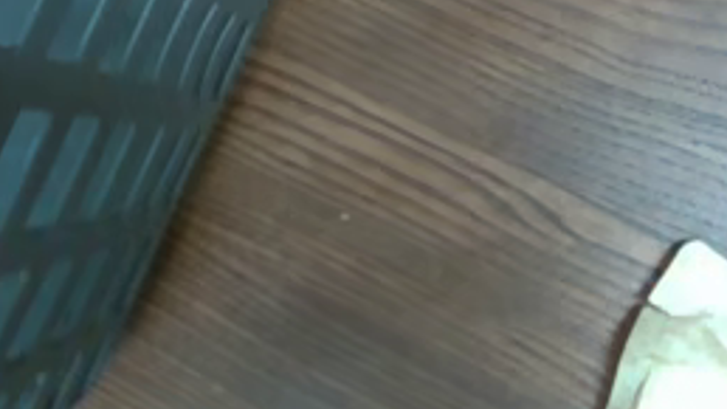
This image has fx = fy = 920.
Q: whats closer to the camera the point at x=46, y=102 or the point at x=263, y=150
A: the point at x=46, y=102
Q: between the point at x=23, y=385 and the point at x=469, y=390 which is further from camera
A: the point at x=469, y=390
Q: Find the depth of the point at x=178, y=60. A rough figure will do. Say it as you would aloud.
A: two hundred sixty-six millimetres
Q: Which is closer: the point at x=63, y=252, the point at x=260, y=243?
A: the point at x=63, y=252
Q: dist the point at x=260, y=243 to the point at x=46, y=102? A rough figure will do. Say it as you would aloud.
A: one hundred fifty millimetres
